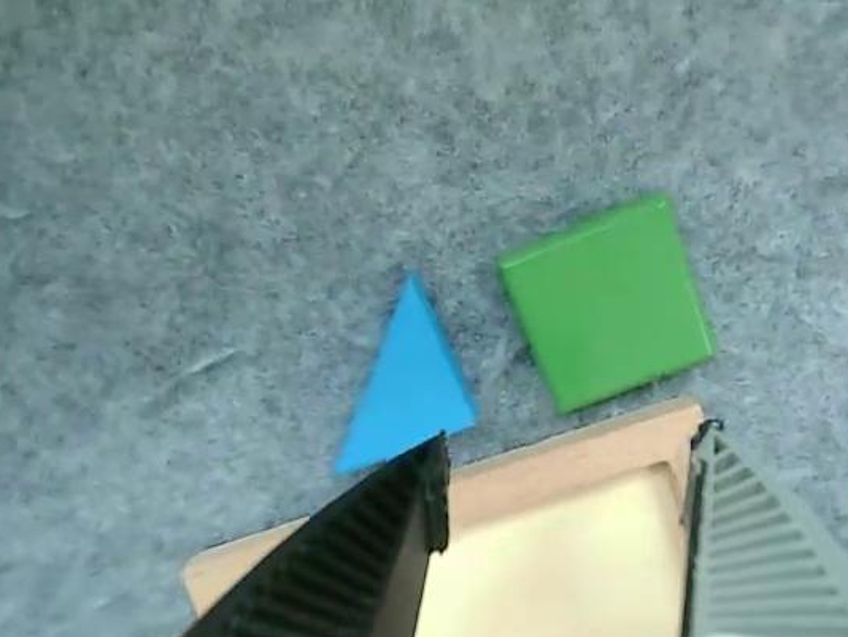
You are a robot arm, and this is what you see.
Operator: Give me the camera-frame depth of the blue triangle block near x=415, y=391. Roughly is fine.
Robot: ~6 inches
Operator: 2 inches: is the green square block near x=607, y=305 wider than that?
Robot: no
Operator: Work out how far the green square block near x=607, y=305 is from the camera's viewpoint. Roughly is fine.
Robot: ~6 inches
